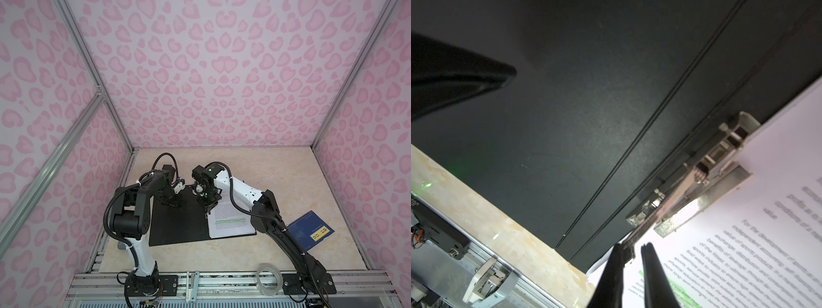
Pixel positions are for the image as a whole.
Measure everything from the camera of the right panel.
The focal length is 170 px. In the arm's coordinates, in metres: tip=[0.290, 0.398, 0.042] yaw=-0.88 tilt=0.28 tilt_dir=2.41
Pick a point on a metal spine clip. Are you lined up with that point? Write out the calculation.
Metal spine clip: at (703, 170)
Where the gripper would land: (642, 210)
Gap right in the image ≈ 0.031 m
Gap up in the image ≈ 0.041 m
Image right, in the arm's axes = (cos(yaw), sin(yaw)) = (cos(-0.88), sin(-0.88)) = (0.637, -0.771)
Image up, in the arm's axes = (-sin(yaw), cos(yaw)) = (0.771, 0.637)
Move = gap right × image right + gap up × image up = 0.031 × (0.637, -0.771) + 0.041 × (0.771, 0.637) = (0.051, 0.002) m
Target = tip + move = (0.290, 0.398) + (0.051, 0.002) = (0.341, 0.400) m
Length of the move = √(0.051² + 0.002²) = 0.051 m
Lined up (within 0.02 m)? 0.051 ≥ 0.02, so no
